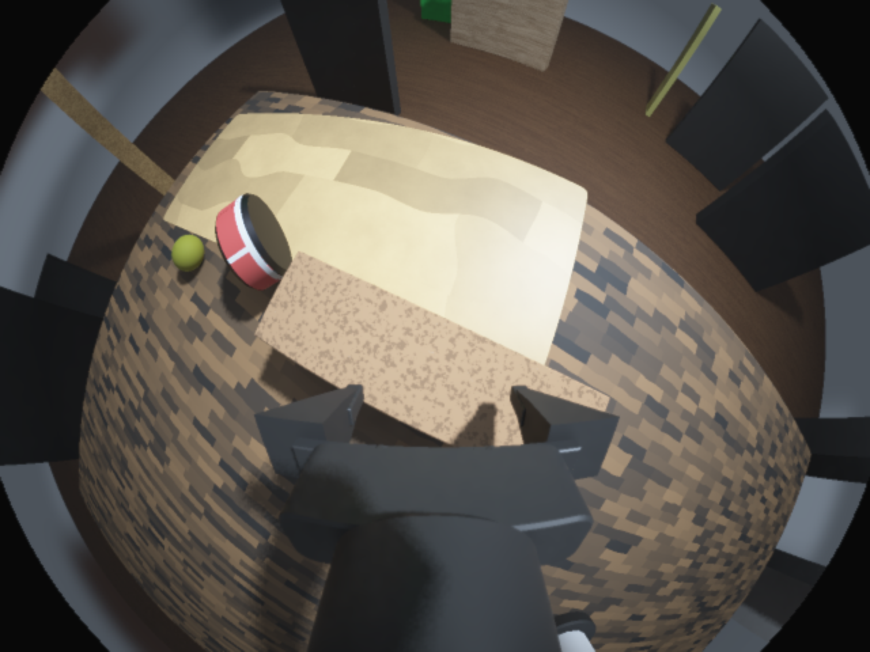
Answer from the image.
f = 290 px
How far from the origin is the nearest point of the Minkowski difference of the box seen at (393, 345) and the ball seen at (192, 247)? 17.1 cm
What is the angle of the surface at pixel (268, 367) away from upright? 90 deg
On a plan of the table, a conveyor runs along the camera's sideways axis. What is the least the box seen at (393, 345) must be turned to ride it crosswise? 61 deg
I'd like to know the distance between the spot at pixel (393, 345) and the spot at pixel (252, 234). 13.8 cm
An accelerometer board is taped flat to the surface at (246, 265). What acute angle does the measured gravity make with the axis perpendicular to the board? 58 deg
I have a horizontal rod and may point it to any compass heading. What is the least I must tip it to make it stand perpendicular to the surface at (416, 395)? 90 deg
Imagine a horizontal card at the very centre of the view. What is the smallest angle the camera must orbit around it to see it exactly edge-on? 80 deg
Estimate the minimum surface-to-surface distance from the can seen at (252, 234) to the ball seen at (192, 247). 7.4 cm
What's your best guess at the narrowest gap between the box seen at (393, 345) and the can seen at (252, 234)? 3.1 cm
